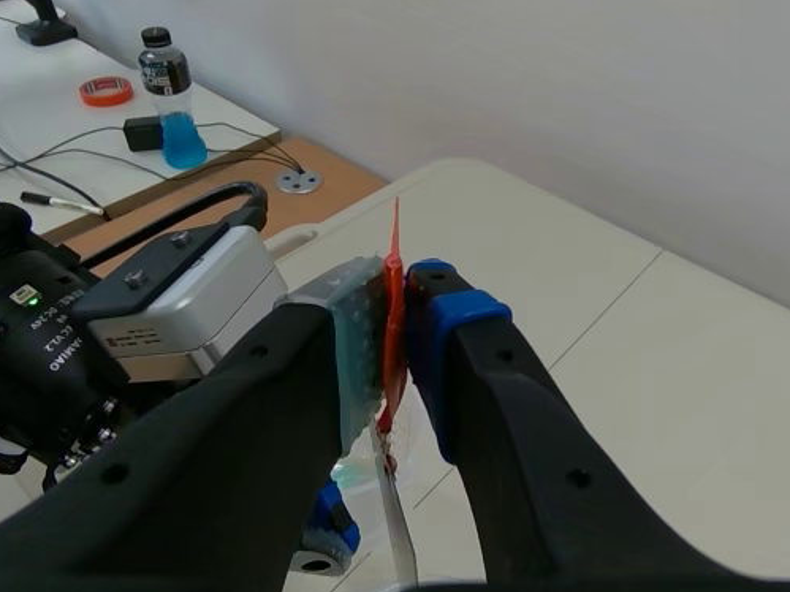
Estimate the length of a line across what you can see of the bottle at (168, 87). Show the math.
Real size ≈ 23.1 cm
Edge pixels: (155, 27), (186, 168)
Size in the image = √((186 - 155)² + (168 - 27)²) = 144 px
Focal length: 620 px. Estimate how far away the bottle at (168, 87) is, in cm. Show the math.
Distance from the camera = focal length · real size / size in the image = 620 · 23.1 / 144 = 99.5 cm
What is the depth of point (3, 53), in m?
1.340
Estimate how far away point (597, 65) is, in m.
0.708
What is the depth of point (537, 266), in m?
0.595
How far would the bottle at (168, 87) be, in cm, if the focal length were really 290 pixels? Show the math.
Distance from the camera = focal length · real size / size in the image = 290 · 23.1 / 144 = 46.5 cm
